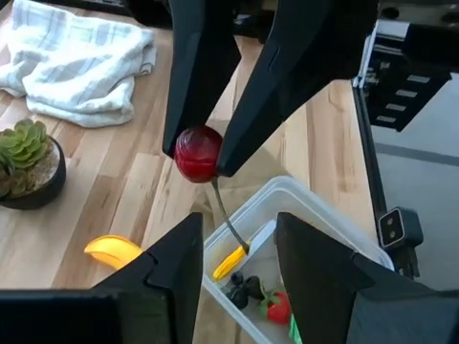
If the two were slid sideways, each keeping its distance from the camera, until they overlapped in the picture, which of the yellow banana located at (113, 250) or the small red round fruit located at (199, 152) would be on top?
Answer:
The small red round fruit.
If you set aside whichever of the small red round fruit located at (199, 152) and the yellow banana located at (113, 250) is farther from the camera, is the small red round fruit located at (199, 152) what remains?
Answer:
Yes.
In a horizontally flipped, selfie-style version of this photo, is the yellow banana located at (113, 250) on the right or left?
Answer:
Right.
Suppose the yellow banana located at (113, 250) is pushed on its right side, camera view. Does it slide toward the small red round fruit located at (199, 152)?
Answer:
No.
